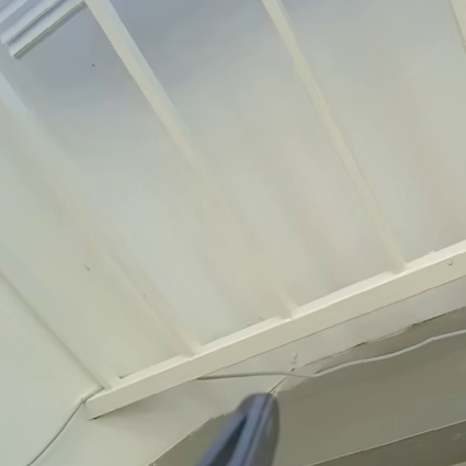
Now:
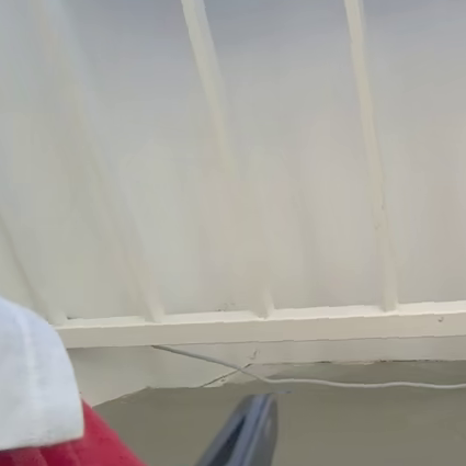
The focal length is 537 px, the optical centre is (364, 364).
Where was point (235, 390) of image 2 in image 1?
[286, 394]
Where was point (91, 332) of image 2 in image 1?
[141, 385]
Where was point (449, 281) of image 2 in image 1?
[450, 226]
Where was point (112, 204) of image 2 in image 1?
[120, 261]
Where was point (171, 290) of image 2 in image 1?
[200, 323]
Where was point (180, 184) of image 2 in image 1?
[175, 224]
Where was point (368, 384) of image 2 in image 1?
[406, 348]
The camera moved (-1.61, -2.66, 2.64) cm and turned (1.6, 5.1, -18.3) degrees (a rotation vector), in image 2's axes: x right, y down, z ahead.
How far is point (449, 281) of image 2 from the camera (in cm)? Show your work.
In image 1: (450, 226)
Lens distortion: small
Corrected for the turn = (450, 226) rotated by (-1.6, -5.1, 18.3) degrees = (438, 269)
Parallax in y = 269 - 281 = -12 px
Pixels from centre = 269 - 364 = -95 px
Depth = (focal length * move down - pixels from centre * move ahead) / parallax = (537 * (-2.66) - (-95) * 2.64) / (-12) = (-1428.42 - (-250.8)) / (-12) = -1177.62 / (-12) = 98.1 cm
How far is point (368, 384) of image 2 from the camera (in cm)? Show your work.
In image 1: (406, 348)
Lens distortion: small
Corrected for the turn = (406, 348) rotated by (-1.6, -5.1, 18.3) degrees = (359, 369)
Parallax in y = 369 - 384 = -15 px
Pixels from centre = 369 - 364 = 5 px
Depth = (focal length * move down - pixels from centre * move ahead) / parallax = (537 * (-2.66) - 5 * 2.64) / (-15) = (-1428.42 - 13.2) / (-15) = -1441.62 / (-15) = 96.1 cm
